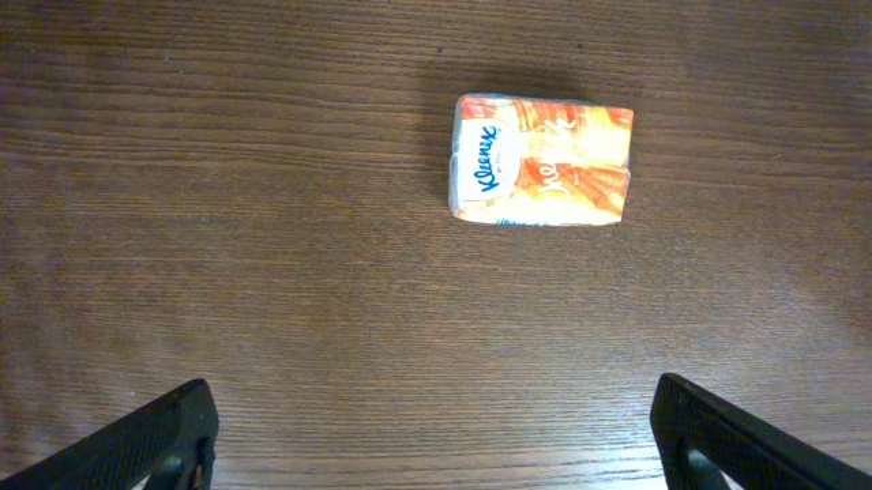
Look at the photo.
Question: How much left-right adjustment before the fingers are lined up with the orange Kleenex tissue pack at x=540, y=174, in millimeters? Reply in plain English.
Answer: The side offset from the fingertips to the orange Kleenex tissue pack at x=540, y=174 works out to 45 millimeters to the right.

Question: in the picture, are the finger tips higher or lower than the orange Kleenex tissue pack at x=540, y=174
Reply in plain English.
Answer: The finger tips are lower in the picture.

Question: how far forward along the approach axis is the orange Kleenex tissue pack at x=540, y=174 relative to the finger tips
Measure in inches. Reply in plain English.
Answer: Along the gripper's pointing direction, the orange Kleenex tissue pack at x=540, y=174 lies ahead of the fingertips by 4.4 inches.

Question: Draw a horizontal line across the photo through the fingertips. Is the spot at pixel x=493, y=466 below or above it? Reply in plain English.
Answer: The spot at pixel x=493, y=466 appears below the fingertips in the photo.

